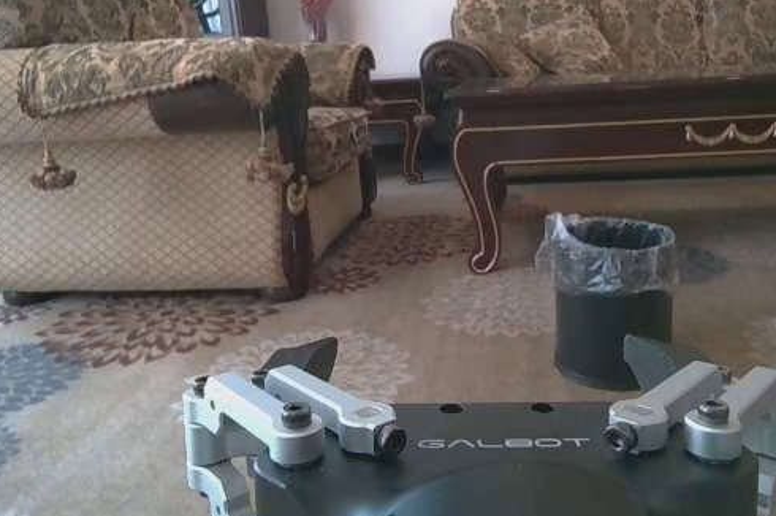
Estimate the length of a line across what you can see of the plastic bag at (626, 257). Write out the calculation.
Real span ≈ 26.0 cm
Opposite edges: (538, 252), (675, 261)
Apparent span = sqrt((675 - 538)^2 + (261 - 252)^2) = 137 px
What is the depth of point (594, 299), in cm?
108.6
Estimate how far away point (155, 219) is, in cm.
156.9
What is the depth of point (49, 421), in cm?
112.1
